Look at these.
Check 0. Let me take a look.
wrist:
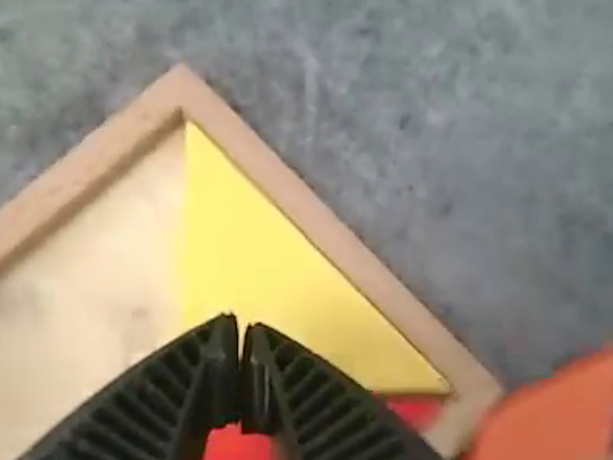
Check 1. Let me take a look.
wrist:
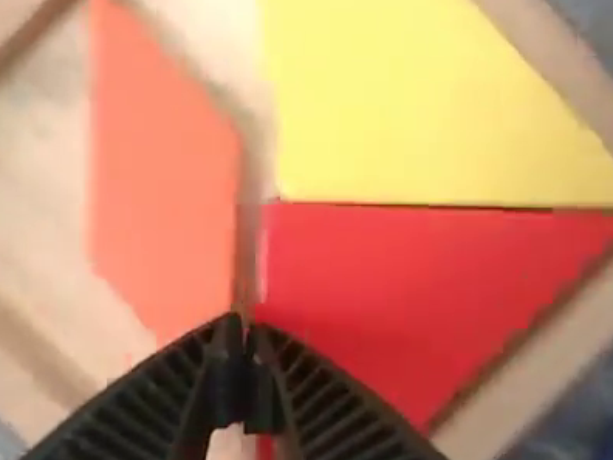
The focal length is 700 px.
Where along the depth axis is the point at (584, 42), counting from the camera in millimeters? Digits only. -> 138
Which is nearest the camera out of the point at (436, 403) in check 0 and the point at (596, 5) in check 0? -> point at (436, 403) in check 0
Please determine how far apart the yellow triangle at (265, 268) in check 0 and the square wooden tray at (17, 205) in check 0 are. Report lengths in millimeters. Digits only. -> 63
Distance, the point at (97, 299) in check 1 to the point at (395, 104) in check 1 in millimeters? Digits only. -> 66
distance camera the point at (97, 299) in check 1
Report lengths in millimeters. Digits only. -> 132
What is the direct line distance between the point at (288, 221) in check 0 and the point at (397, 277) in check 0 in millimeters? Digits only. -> 35
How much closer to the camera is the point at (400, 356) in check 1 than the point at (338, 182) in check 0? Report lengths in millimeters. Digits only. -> 63
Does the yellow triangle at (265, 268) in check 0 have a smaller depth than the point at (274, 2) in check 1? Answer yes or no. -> no
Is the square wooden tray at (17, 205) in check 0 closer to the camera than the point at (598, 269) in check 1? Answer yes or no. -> no
